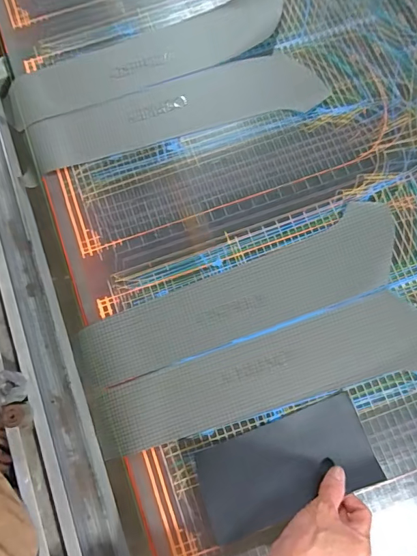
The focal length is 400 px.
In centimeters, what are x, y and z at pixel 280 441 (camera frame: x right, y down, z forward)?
(8.4, 19.3, 44.7)

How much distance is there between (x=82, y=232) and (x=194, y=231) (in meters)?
0.148

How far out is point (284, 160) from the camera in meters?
0.547

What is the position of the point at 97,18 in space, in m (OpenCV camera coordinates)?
(-0.164, -0.378, 0.623)

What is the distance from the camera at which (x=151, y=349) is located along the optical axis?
487 millimetres

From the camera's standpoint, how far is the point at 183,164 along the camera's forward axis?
0.558 meters

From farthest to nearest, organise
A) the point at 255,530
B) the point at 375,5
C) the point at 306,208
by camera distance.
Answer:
the point at 375,5
the point at 306,208
the point at 255,530

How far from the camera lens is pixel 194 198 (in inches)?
21.34

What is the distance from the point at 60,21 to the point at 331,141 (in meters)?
0.436

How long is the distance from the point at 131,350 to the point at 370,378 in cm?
29.1

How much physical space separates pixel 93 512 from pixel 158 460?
92 millimetres

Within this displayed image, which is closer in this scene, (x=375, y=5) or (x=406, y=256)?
(x=406, y=256)

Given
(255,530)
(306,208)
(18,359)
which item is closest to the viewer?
(255,530)

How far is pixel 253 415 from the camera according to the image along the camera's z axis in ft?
1.511

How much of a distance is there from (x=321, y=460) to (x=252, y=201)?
1.084 feet

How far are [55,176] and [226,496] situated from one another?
468 millimetres

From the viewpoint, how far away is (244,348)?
1.587ft

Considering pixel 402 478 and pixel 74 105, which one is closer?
pixel 402 478

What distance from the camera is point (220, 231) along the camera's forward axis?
527mm

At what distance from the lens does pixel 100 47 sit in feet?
2.011

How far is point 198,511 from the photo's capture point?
0.434 metres

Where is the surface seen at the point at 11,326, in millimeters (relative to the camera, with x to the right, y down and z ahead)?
(-239, 64, 483)

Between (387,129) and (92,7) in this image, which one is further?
(92,7)
